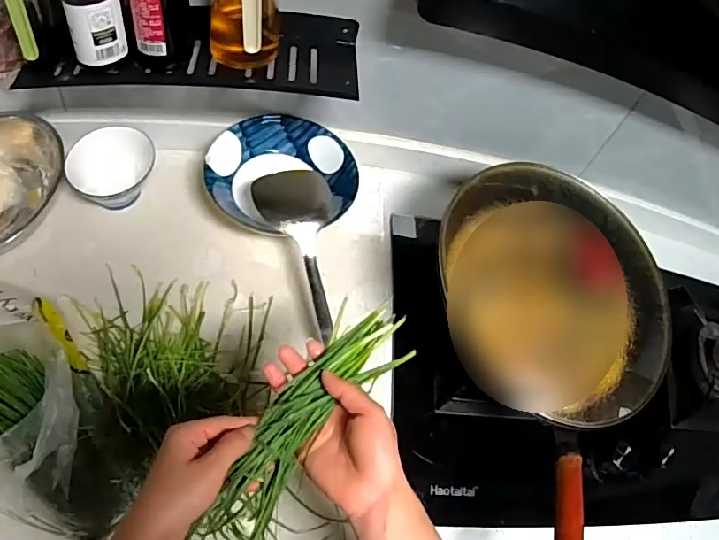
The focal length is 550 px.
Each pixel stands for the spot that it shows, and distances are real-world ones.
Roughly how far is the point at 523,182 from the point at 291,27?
0.331m

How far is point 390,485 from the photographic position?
0.380m

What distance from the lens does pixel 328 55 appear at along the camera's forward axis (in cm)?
63.3

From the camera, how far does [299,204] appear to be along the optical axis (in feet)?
2.265

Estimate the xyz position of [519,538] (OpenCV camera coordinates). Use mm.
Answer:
(223, 327, 623)

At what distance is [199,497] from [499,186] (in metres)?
0.495

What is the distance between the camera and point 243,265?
71.9 centimetres

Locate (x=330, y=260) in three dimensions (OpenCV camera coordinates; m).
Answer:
(-0.041, -0.013, 0.780)

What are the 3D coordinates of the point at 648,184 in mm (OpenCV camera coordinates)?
(542, -176, 899)

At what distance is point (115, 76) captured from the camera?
560 mm

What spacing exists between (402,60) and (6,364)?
0.641 meters

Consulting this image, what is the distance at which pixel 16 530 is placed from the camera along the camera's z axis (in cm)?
49.9

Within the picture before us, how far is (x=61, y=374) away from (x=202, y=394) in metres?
0.175

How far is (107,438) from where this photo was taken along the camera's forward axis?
538 mm

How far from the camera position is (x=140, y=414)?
0.565 m

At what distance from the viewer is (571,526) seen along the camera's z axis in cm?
46.0
